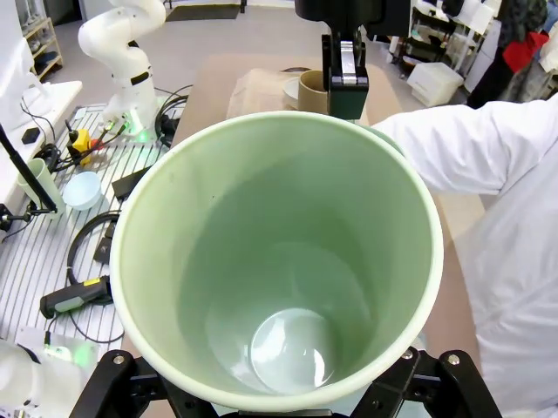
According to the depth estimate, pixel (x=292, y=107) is 748 millimetres from the camera.
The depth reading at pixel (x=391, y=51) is 2705 millimetres.
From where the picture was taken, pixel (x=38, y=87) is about 861 millimetres away.
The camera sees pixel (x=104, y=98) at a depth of 2179 millimetres.
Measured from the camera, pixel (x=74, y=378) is 461 millimetres away.
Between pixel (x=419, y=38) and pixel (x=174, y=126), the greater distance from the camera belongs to pixel (x=419, y=38).
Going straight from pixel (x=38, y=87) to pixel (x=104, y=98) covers 1505 millimetres.
